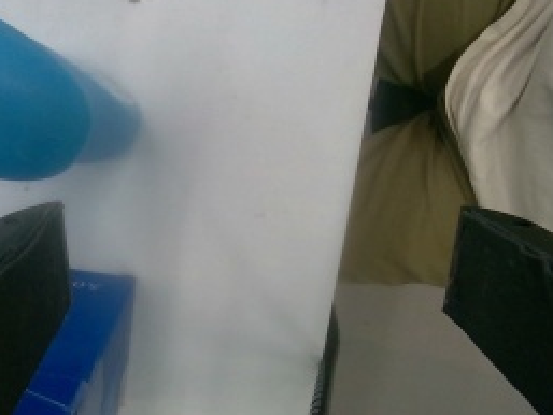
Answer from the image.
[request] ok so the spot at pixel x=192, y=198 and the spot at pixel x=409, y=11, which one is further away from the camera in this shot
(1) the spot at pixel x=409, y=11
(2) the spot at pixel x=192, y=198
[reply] 1
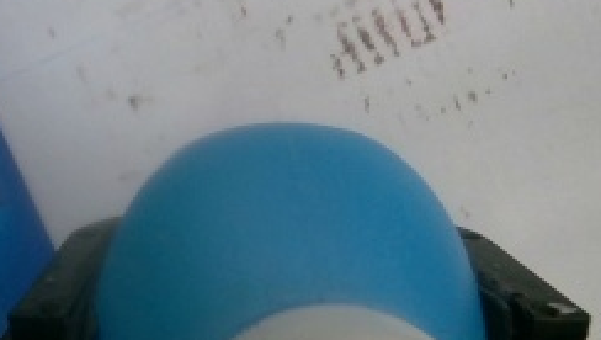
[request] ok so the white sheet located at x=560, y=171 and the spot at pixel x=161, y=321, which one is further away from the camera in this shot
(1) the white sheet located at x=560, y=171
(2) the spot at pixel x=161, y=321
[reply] 1
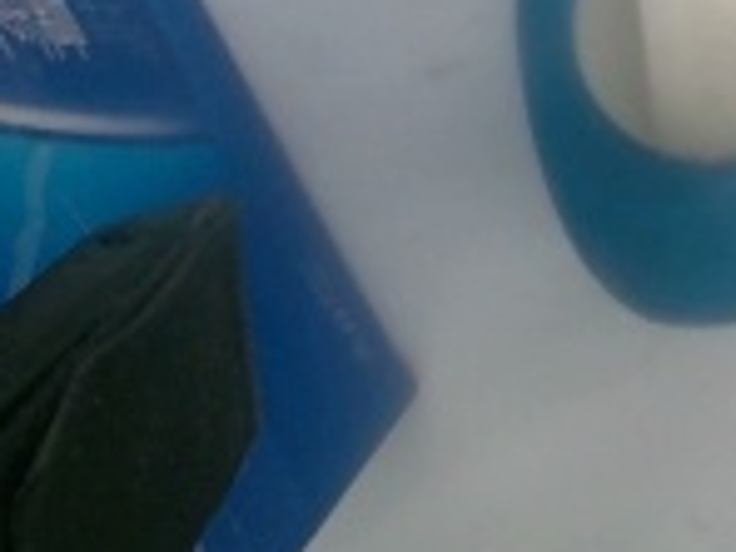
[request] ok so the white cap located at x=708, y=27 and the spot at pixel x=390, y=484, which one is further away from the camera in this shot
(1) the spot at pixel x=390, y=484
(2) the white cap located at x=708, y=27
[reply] 1
